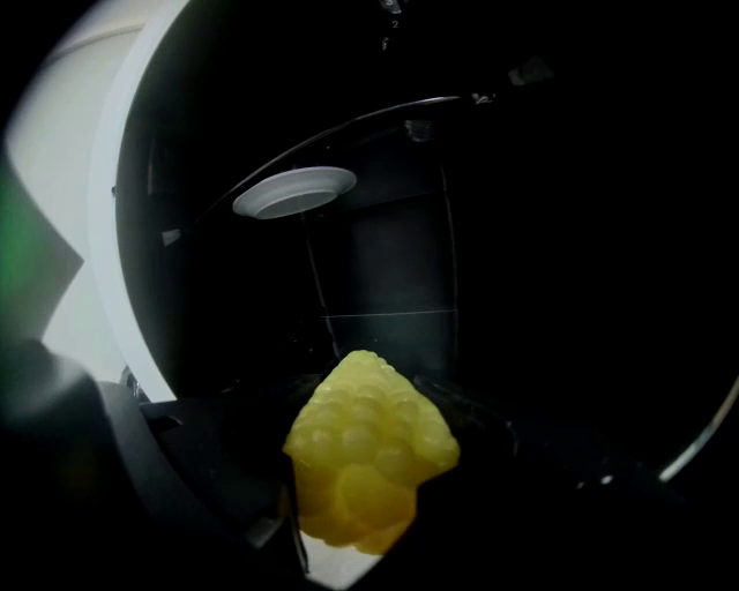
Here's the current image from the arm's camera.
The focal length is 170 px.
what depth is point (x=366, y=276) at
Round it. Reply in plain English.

Looks like 34 centimetres.

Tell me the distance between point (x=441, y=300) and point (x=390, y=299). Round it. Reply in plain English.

Just about 9 centimetres.

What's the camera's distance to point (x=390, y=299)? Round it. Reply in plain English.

Estimated at 33 centimetres.

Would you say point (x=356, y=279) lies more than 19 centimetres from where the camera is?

Yes

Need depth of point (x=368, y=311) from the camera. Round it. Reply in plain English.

The camera is 36 centimetres from point (x=368, y=311).

